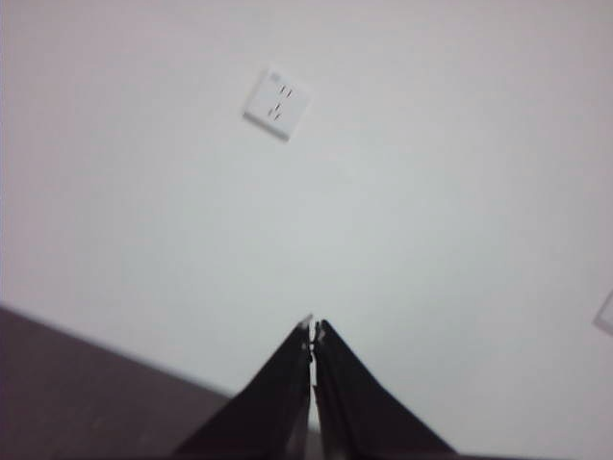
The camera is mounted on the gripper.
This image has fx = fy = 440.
Q1. Compared with the spot at pixel 461,361, is the spot at pixel 225,275 farther from the camera?
A1. No.

Q2. Compared with the spot at pixel 304,273, is the spot at pixel 151,406 farther from the camera?
A2. No.

Q3. Compared with the spot at pixel 465,170, is the spot at pixel 525,446 farther from the camera?
A3. Yes.

Q4. How far does the camera sit from the spot at pixel 549,174? Reply in plain English.
A4. Close to 86.5 centimetres.

Q5. Distance, the spot at pixel 465,170 to the spot at pixel 525,446? Reply in plain English.
A5. It comes to 65.4 centimetres.

